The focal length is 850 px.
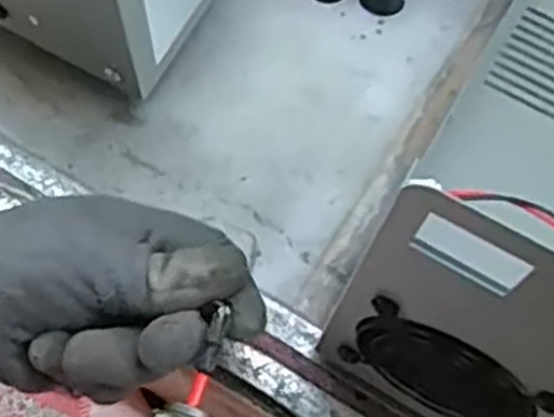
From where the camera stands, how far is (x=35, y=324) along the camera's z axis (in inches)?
11.69

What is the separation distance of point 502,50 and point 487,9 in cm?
3.4

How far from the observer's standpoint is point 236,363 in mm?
371

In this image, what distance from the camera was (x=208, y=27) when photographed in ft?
1.472

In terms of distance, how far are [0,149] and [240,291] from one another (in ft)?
0.533

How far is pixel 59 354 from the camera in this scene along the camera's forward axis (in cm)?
29.9

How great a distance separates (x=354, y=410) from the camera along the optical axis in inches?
14.49

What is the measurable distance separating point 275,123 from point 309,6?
7.7 cm

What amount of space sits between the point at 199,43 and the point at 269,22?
0.133 ft

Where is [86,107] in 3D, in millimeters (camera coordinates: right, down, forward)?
(-96, -51, 424)

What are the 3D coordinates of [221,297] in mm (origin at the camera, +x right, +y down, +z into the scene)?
(-20, 32, 308)

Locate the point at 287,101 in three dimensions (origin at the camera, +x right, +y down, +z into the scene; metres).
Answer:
(0.005, -0.054, 0.434)

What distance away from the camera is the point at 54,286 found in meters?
0.292

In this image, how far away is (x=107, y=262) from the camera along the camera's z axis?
11.88 inches

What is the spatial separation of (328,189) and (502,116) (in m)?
0.096

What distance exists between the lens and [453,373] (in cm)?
31.2

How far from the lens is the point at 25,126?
1.365ft
